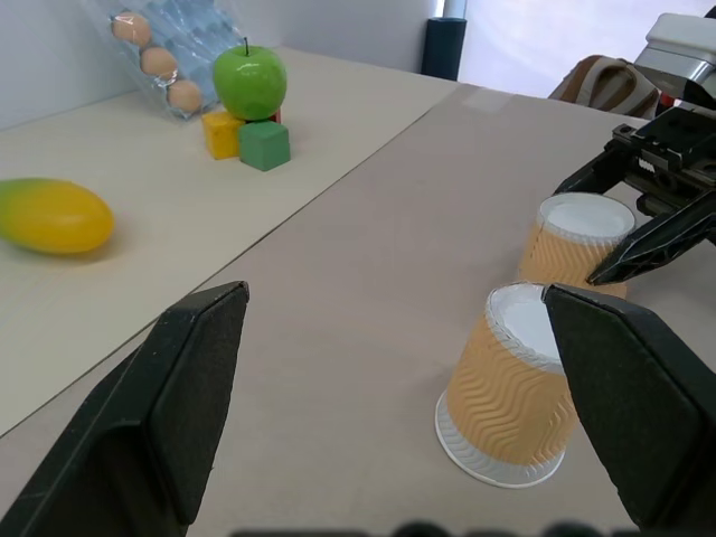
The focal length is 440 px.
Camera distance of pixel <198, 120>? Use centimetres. 59.5 cm from the camera.
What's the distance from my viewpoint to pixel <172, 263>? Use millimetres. Its depth is about 355 mm.
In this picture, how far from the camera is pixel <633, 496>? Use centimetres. About 7.2 cm.
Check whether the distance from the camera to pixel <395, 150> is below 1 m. yep
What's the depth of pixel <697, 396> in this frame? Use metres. About 0.061 m from the camera.
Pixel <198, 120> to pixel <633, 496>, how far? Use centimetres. ~63.1 cm
